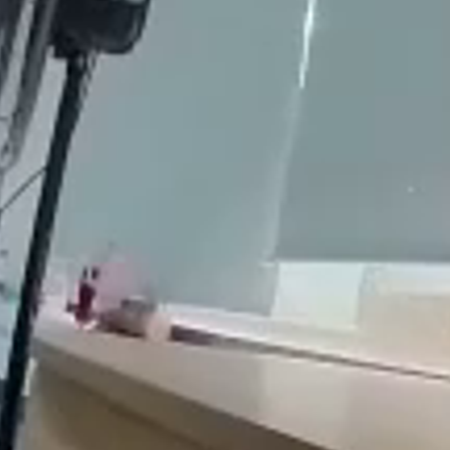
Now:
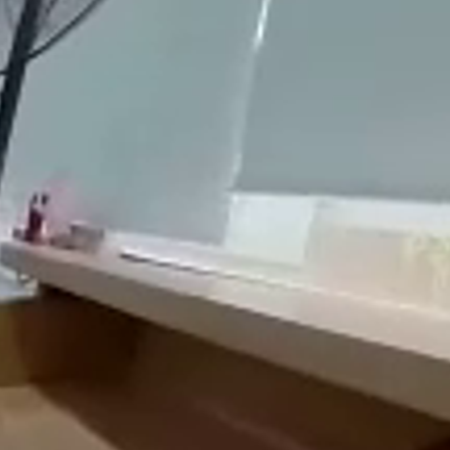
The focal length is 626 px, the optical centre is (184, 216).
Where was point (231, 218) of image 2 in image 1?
[280, 287]
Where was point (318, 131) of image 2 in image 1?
[360, 198]
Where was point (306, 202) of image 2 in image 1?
[354, 268]
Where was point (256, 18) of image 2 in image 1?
[293, 88]
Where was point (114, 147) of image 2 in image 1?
[161, 221]
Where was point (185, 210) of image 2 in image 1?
[232, 280]
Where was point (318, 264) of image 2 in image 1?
[371, 331]
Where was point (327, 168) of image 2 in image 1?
[370, 235]
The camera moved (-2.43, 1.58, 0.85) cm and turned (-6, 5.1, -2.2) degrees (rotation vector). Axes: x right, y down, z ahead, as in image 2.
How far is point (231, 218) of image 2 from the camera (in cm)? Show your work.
Match in image 1: (280, 287)
Lens distortion: small
Without the rotation = (280, 287) rotated by (6, -5.1, 2.2) degrees = (222, 223)
Shift in x = 222 − 231 = -9 px, too small to triangulate
Depth ≈ 142.0 cm
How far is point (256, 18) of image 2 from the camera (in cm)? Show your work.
Match in image 1: (293, 88)
Lens distortion: too large to triangulate
Depth ≈ 148.3 cm
